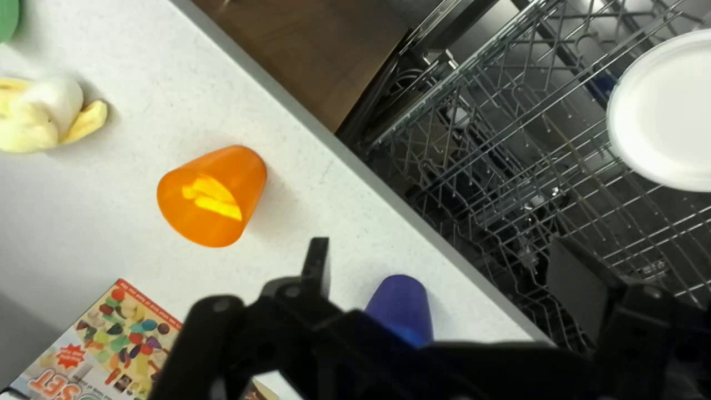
**Question:** checking depth order, the cup at 400,306 or the spot at pixel 258,253 nearer the camera? Tell me briefly.
**Answer:** The cup at 400,306, I think.

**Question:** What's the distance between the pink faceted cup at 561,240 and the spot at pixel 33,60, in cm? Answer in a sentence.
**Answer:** This image doesn't seem to have a pink faceted cup in it.

**Question:** Is the spot at pixel 95,316 at less than 36cm from the camera?
**Answer:** No

